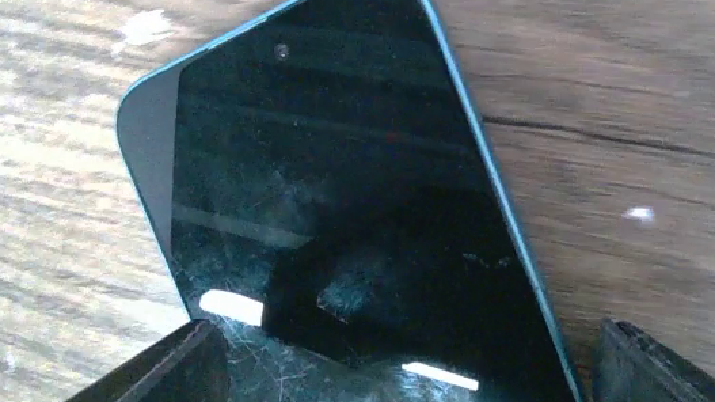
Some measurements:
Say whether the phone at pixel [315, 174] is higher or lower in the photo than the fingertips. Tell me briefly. In the photo, the phone at pixel [315, 174] appears higher than the fingertips.
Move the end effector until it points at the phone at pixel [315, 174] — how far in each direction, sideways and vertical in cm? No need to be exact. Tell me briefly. Just 2cm left and 3cm up.
